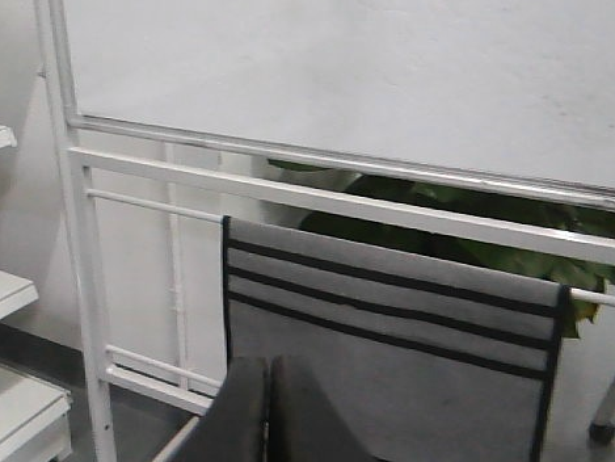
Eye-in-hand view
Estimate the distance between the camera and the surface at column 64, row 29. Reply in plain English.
In this image, the depth of the surface at column 64, row 29 is roughly 83.7 centimeters.
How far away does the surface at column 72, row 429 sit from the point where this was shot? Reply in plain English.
The range from the camera to the surface at column 72, row 429 is 151.1 centimeters.
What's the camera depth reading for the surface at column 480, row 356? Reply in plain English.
The surface at column 480, row 356 sits 72.7 centimeters from the camera.
